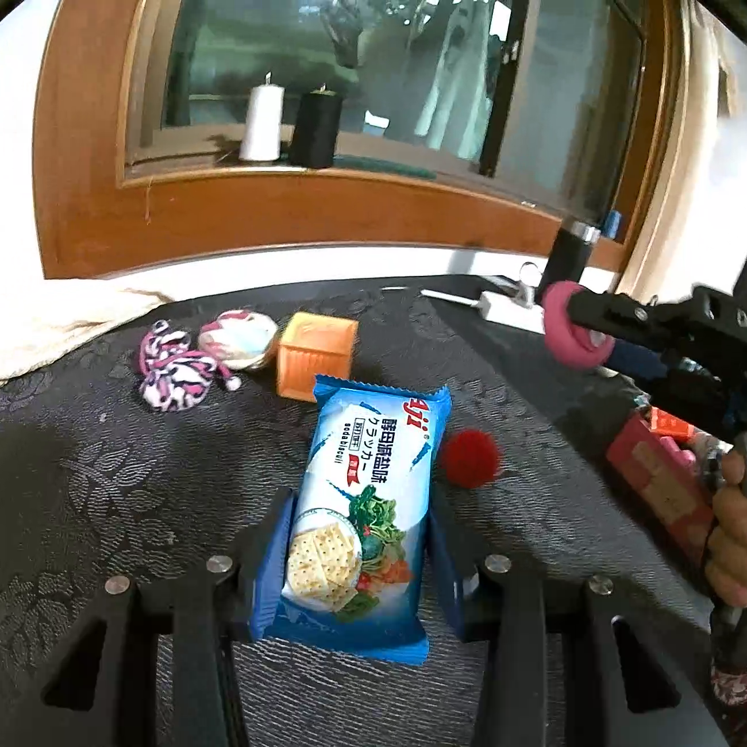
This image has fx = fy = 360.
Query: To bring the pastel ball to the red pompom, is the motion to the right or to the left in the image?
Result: Right
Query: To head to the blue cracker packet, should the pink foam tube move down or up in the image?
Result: Down
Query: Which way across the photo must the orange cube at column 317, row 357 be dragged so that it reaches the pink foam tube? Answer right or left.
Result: Right
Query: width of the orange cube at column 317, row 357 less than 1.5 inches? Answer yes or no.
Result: No
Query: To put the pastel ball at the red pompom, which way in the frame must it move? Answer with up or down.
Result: Down
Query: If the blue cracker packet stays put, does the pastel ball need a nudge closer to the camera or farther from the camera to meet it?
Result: Closer
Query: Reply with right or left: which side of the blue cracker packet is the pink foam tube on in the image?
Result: Right
